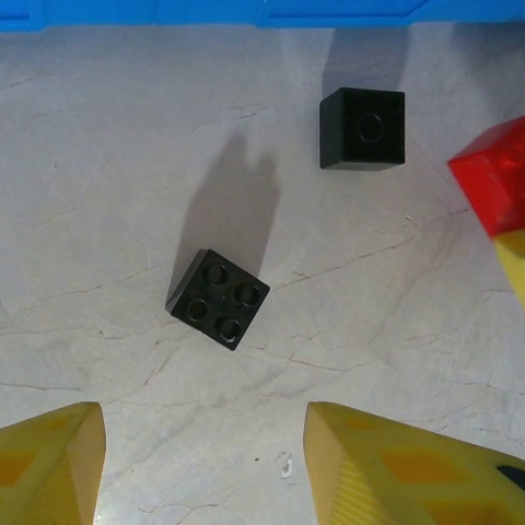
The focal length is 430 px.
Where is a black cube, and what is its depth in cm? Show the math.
Position in the image: (363, 126)
Edge pixels: (321, 129), (404, 129)
Size in pixels = 404 − 321 = 83 px
Physical size ≈ 3.6 cm
Depth = focal length × physical size ÷ size in pixels = 430 × 3.6 ÷ 83 = 18.7 cm
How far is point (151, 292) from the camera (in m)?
0.19
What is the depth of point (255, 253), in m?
0.20
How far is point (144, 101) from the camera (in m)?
0.19
